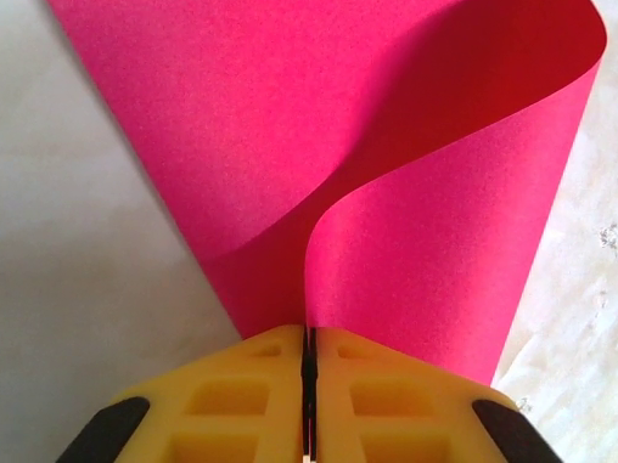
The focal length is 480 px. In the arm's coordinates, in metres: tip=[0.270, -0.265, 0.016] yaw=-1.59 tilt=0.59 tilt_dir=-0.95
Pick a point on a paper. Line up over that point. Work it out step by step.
Paper: pixel (348, 111)
Spot straight below the gripper: (304, 344)
Error right in the picture ≈ 0.008 m
Error up in the picture ≈ 0.046 m
Picture right, in the arm's axes = (cos(yaw), sin(yaw)) = (cos(-1.59), sin(-1.59)) = (-0.019, -1.000)
Picture up, in the arm's axes = (-sin(yaw), cos(yaw)) = (1.000, -0.019)
Move = error right × picture right + error up × picture up = 0.008 × (-0.019, -1.000) + 0.046 × (1.000, -0.019) = (0.046, -0.009) m
New position = tip + move = (0.270, -0.265) + (0.046, -0.009) = (0.316, -0.274) m
Distance to move = √(0.046² + (-0.009)²) = 0.047 m
Lined up to begin with (within 0.02 m)? 0.047 ≥ 0.02, so no
